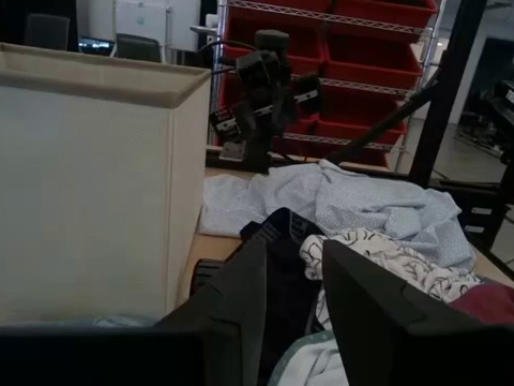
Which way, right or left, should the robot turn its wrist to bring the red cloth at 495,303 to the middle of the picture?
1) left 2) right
2

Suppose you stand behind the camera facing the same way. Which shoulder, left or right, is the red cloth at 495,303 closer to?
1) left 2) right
2

